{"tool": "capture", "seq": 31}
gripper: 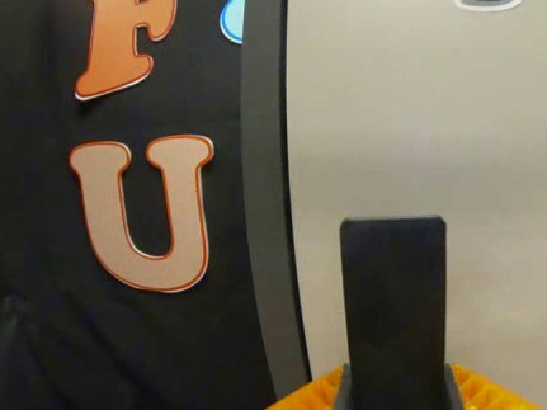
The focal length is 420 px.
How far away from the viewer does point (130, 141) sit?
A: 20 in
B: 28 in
B
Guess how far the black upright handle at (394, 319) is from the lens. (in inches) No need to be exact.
5 in
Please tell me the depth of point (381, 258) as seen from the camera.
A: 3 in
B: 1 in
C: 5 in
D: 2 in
C
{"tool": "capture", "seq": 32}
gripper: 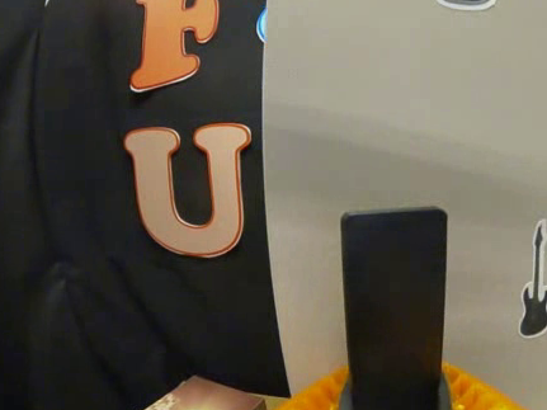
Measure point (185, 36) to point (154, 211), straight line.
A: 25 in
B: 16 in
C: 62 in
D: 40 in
B
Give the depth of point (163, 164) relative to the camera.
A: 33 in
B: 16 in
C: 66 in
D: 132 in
A
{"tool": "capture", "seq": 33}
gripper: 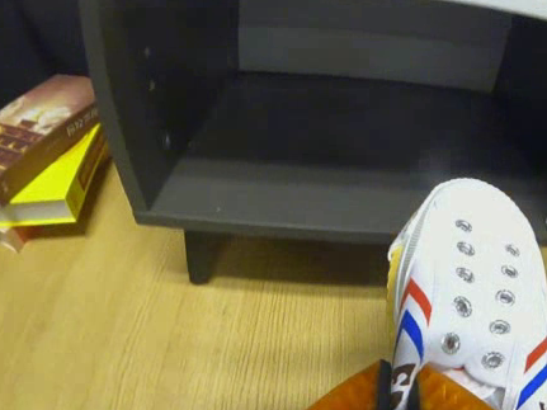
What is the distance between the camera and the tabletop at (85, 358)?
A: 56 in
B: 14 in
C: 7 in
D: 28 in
B
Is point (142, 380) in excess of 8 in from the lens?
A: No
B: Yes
B
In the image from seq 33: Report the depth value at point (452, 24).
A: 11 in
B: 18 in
B
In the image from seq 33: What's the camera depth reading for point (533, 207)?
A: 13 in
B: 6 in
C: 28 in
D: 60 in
A
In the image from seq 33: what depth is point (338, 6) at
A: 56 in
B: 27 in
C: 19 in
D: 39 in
C
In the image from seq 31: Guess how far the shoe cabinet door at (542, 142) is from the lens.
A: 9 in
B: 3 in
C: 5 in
C
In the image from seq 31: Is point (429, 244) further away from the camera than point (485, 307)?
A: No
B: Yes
A
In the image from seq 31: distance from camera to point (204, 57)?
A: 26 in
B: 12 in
A
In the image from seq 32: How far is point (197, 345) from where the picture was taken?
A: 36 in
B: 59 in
A
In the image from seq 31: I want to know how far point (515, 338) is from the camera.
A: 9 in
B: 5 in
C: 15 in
B
